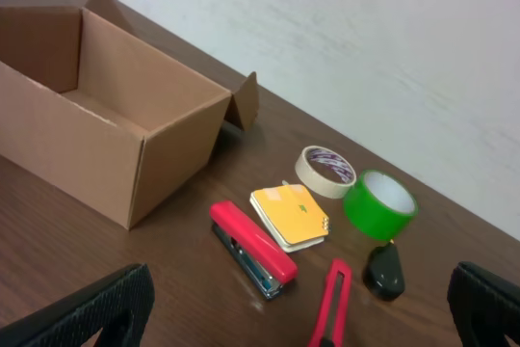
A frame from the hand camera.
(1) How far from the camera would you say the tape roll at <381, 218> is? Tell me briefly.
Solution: 0.390 m or so.
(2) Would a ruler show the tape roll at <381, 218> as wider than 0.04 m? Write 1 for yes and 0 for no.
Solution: 1
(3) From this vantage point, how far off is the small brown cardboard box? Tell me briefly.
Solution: About 0.379 m.
